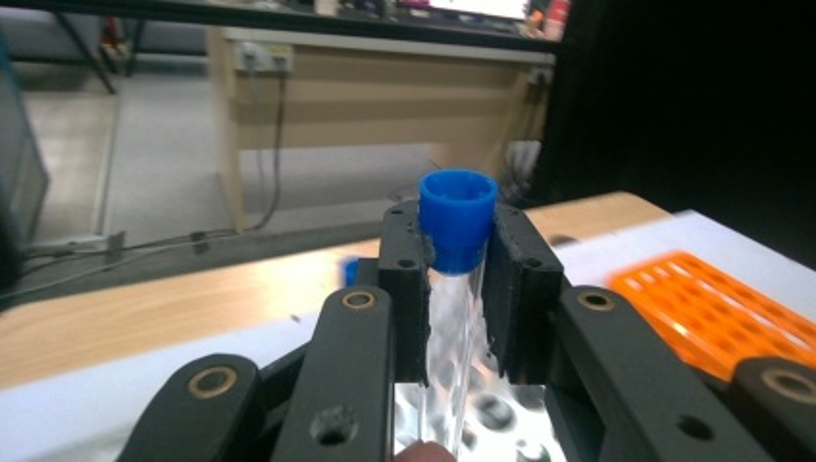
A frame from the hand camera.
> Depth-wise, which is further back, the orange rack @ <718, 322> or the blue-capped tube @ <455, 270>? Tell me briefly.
Farther: the orange rack
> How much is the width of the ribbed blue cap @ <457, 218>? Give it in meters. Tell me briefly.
Something like 0.017 m.
